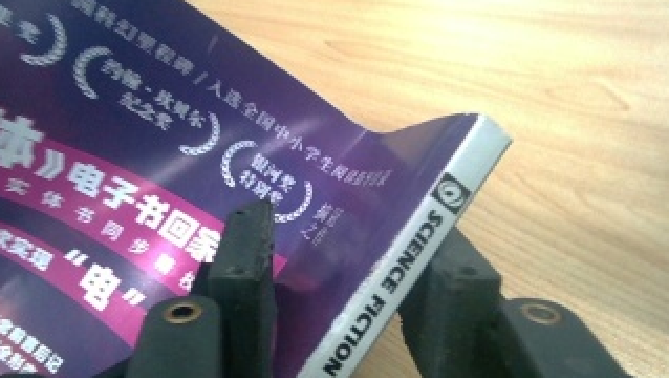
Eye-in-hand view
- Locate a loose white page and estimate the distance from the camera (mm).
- I can't find the loose white page in this picture.
